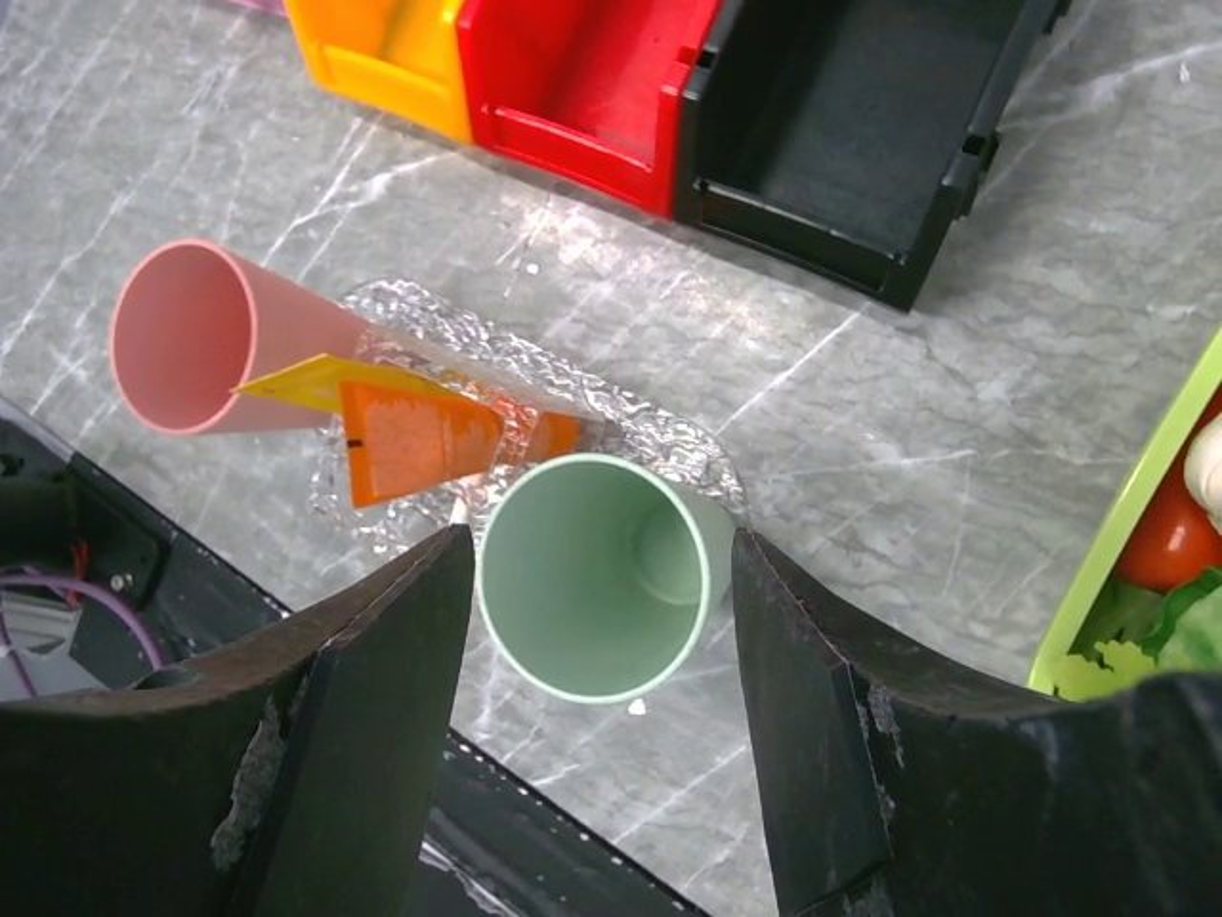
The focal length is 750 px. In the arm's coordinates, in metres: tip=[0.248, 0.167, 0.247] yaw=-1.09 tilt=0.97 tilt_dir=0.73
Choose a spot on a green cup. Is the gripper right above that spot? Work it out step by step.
Green cup: at (604, 558)
Going straight down, the gripper lands at: (784, 516)
Error right in the picture ≈ -0.082 m
Error up in the picture ≈ -0.021 m
Picture right, in the arm's axes = (cos(yaw), sin(yaw)) = (cos(-1.09), sin(-1.09)) = (0.462, -0.887)
Picture up, in the arm's axes = (-sin(yaw), cos(yaw)) = (0.887, 0.462)
Move = error right * picture right + error up * picture up = -0.082 * (0.462, -0.887) + (-0.021) * (0.887, 0.462) = (-0.057, 0.063) m
Goal = tip + move = (0.248, 0.167) + (-0.057, 0.063) = (0.191, 0.230) m
Distance to move = sqrt((-0.057)^2 + 0.063^2) = 0.085 m
Lined up (within 0.02 m)? 0.085 >= 0.02, so no
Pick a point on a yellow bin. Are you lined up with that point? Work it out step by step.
Yellow bin: at (350, 42)
Going straight down, the gripper lands at: (784, 516)
Error right in the picture ≈ -0.242 m
Error up in the picture ≈ 0.274 m
Picture right, in the arm's axes = (cos(yaw), sin(yaw)) = (cos(-1.09), sin(-1.09)) = (0.462, -0.887)
Picture up, in the arm's axes = (-sin(yaw), cos(yaw)) = (0.887, 0.462)
Move = error right * picture right + error up * picture up = -0.242 * (0.462, -0.887) + 0.274 * (0.887, 0.462) = (0.131, 0.341) m
Goal = tip + move = (0.248, 0.167) + (0.131, 0.341) = (0.379, 0.508) m
Distance to move = sqrt(0.131^2 + 0.341^2) = 0.365 m
Lined up (within 0.02 m)? 0.365 >= 0.02, so no
